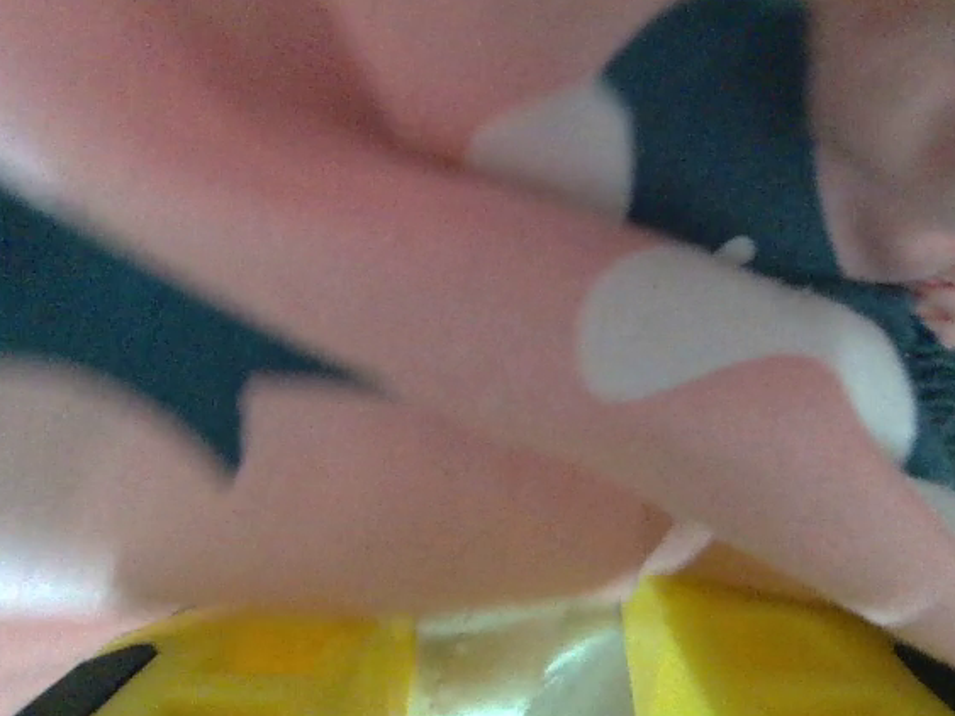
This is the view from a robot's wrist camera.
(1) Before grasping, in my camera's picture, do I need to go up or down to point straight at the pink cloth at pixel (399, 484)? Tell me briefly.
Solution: Move the hand up.
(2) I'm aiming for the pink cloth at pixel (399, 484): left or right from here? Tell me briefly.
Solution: For the pink cloth at pixel (399, 484), it's left.
